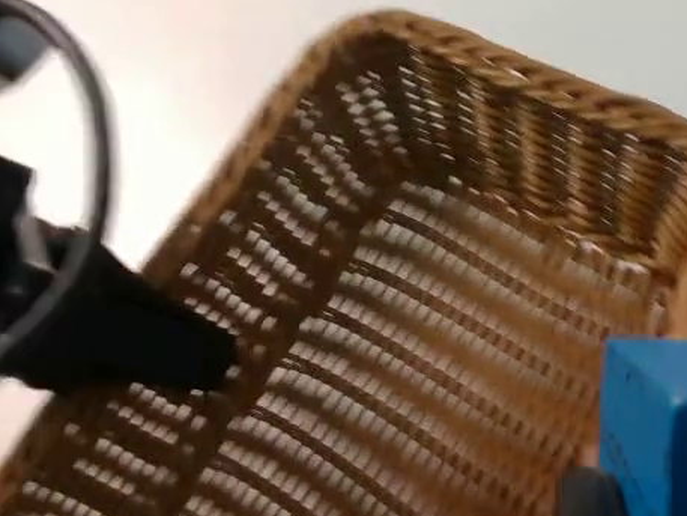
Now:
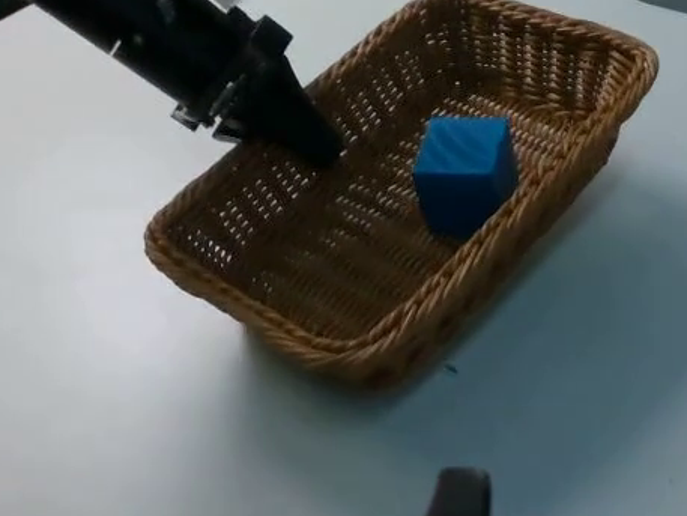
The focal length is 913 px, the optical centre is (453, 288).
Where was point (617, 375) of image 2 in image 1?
out of view
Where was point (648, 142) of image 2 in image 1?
out of view
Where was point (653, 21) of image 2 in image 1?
out of view
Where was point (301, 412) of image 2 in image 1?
out of view
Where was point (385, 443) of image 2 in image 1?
out of view
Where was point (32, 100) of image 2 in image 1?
out of view
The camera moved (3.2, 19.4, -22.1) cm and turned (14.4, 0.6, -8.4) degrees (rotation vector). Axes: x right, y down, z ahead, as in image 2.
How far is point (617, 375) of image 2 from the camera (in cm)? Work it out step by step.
Match in image 1: out of view, so can't triangulate
Depth by eye: about 52.1 cm
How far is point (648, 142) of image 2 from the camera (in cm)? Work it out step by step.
Match in image 1: out of view, so can't triangulate
Depth by eye: about 67.8 cm
